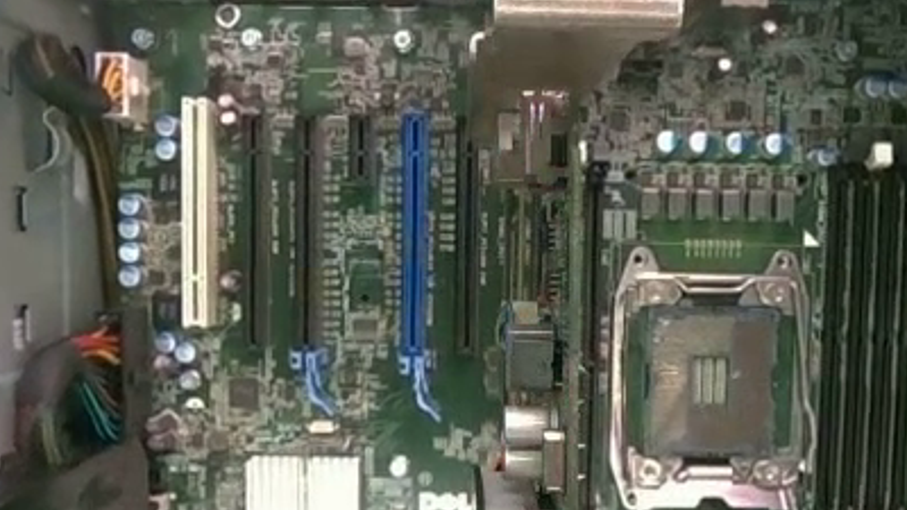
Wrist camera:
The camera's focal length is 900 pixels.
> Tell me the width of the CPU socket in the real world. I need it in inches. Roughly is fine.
The CPU socket is roughly 3 inches across.
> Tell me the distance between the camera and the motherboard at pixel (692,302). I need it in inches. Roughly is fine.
The motherboard at pixel (692,302) is at a depth of 14 inches.
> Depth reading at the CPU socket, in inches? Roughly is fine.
The CPU socket is at a depth of 14 inches.
